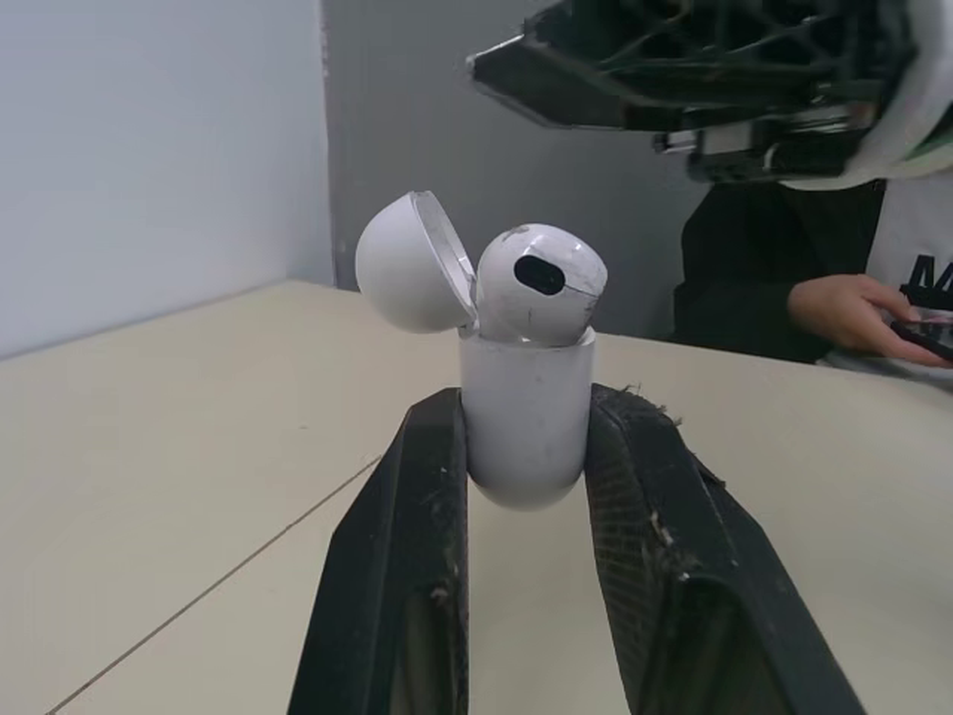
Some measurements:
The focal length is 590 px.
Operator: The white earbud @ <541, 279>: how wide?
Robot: 1.7 cm
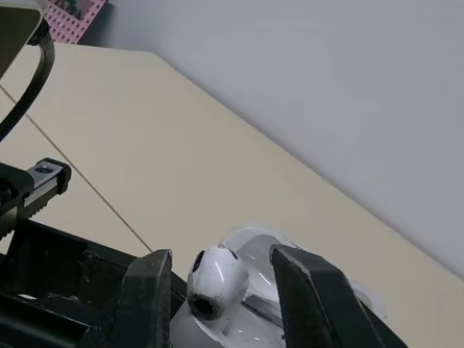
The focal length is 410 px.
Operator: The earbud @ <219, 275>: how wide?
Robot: 1.4 cm
